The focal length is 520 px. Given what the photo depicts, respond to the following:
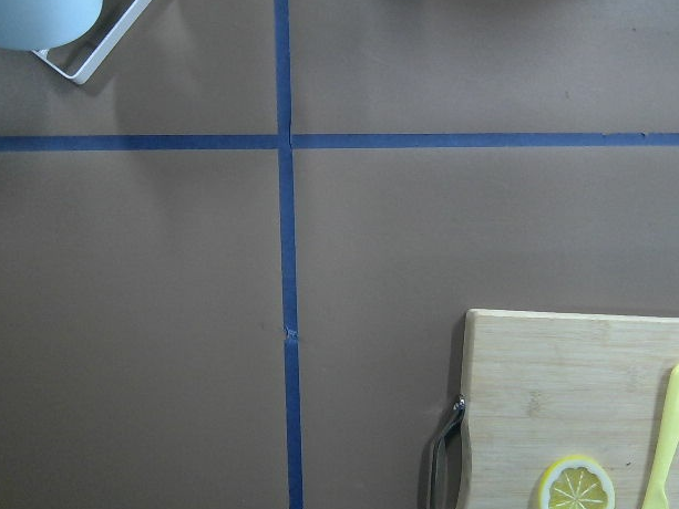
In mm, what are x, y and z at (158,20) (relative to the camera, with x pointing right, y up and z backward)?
(-122, 158, -348)

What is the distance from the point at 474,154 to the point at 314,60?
132 mm

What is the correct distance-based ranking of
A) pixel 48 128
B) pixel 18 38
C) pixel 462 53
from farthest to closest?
pixel 462 53 > pixel 48 128 > pixel 18 38

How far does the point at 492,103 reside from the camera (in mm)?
372

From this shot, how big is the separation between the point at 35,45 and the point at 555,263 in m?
0.351

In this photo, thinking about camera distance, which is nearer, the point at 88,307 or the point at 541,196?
the point at 88,307

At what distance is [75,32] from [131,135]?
0.094 m

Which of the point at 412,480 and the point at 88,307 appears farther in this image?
the point at 412,480

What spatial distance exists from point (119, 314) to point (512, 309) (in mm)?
278

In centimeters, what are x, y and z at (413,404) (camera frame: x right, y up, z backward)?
(5.4, -10.9, -37.2)

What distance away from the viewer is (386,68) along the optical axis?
0.364 meters

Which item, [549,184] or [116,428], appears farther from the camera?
[549,184]

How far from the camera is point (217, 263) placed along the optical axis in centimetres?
35.6

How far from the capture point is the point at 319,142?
1.184ft

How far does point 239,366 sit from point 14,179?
195 millimetres

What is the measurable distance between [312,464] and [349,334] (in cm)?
9.6

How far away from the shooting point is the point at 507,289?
1.236 ft

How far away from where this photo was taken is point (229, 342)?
35.9 cm

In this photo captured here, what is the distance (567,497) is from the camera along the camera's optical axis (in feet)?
1.195

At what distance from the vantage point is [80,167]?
34.6 centimetres

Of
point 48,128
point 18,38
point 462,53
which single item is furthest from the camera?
point 462,53

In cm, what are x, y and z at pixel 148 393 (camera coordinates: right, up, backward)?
(-13.1, -9.5, -35.4)

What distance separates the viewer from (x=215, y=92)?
0.353m
